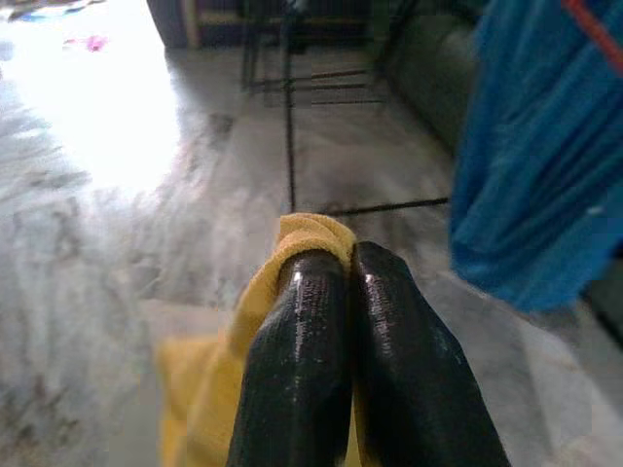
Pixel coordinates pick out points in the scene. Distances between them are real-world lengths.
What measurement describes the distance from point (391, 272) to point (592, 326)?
1155 mm

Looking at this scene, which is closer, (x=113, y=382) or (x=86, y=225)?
(x=113, y=382)

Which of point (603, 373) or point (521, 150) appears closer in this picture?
point (521, 150)

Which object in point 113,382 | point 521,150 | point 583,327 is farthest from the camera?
point 583,327

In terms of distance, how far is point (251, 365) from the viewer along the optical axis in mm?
61

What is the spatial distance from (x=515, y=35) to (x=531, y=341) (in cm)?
68.2

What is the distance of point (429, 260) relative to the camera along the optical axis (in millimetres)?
1072

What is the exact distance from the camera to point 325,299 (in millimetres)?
67

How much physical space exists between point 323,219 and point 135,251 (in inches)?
40.19

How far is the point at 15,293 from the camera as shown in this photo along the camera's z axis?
0.904 metres

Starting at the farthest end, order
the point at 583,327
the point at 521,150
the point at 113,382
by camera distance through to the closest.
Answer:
the point at 583,327, the point at 113,382, the point at 521,150

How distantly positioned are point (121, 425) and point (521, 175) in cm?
85.1

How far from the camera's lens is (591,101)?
542 millimetres

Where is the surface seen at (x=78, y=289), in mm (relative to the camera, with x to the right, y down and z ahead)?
(-556, 135, 923)

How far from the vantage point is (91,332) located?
0.858 m

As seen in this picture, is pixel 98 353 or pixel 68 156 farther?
pixel 68 156

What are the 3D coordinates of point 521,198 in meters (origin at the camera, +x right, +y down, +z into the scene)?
(0.355, -0.057, 0.671)

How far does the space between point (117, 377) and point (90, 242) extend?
38.9 cm

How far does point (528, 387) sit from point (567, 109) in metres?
0.605

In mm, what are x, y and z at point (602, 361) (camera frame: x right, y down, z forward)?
(677, 304, 918)

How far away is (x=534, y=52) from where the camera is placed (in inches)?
23.14

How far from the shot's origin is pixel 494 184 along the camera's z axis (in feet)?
2.288

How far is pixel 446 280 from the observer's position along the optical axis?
3.372 feet
